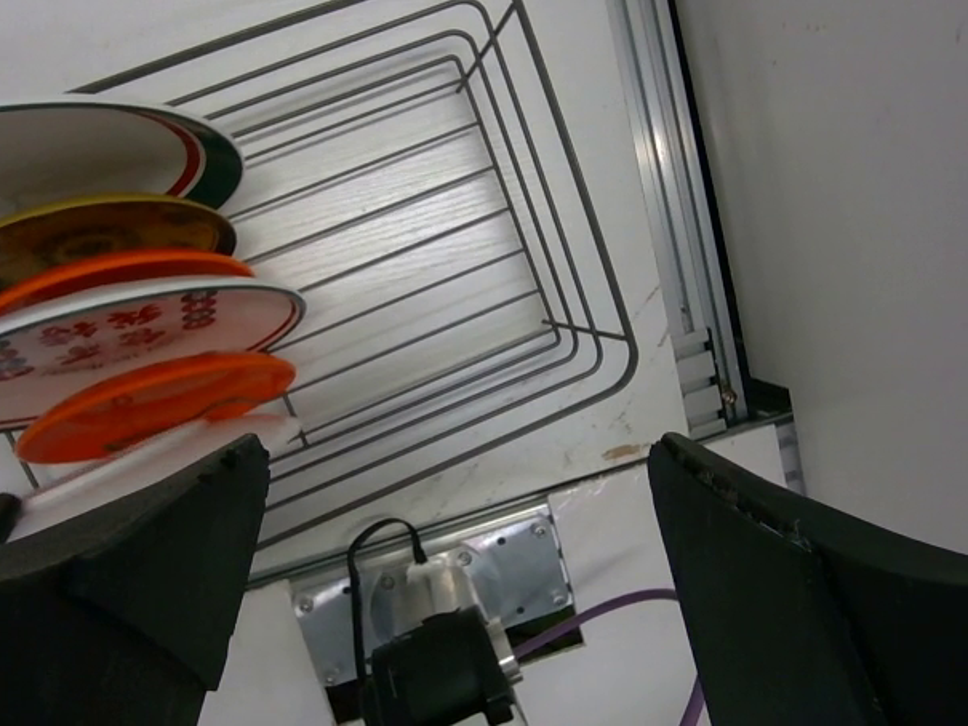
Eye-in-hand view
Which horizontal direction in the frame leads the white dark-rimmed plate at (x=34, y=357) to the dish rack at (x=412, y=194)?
right

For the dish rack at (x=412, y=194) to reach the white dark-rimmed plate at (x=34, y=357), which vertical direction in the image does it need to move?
down

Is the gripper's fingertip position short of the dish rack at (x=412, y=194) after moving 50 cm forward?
no

